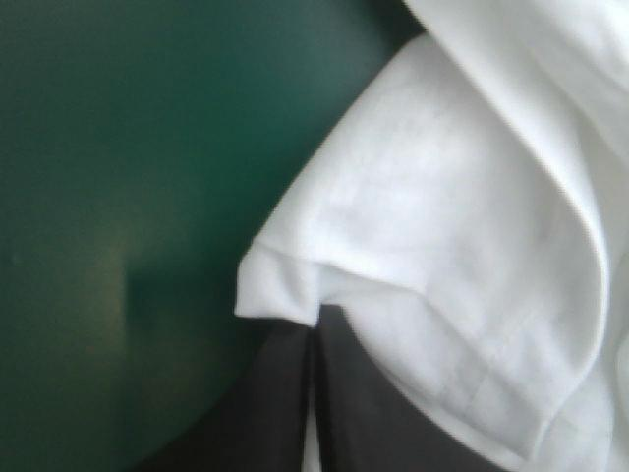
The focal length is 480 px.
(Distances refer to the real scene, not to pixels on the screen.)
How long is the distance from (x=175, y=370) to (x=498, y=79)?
0.329 feet

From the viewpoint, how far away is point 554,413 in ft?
0.37

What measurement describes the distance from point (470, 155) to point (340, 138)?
0.03 metres

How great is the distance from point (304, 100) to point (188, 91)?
0.084ft

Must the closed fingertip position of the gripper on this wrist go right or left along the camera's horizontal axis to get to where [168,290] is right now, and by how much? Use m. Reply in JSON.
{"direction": "left", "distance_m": 0.035}

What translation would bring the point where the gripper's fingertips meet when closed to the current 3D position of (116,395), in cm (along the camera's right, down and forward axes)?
(-5.0, 1.4, 0.1)

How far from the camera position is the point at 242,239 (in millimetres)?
113

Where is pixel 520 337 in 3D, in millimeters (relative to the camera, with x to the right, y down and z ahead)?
(48, 29, 112)

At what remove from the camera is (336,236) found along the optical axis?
110 mm

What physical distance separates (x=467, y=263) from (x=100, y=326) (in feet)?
0.29

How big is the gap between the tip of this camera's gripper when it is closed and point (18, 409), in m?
0.08

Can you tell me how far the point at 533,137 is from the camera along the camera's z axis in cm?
10.4

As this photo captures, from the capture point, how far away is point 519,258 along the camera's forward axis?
0.11 metres

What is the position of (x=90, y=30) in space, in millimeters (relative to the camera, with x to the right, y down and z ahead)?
(-47, -39, 106)

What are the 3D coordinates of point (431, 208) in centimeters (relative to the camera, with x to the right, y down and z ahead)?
(2.8, -0.1, 11.0)

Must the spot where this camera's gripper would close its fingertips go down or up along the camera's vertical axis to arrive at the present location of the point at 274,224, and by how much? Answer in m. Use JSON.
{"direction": "up", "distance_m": 0.029}

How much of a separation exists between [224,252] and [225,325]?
1.8cm

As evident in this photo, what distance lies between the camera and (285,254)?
110 millimetres

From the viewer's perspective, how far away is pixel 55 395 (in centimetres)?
12.2

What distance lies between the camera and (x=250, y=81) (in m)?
0.11

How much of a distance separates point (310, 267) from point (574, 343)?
62mm

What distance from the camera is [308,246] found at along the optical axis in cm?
10.9
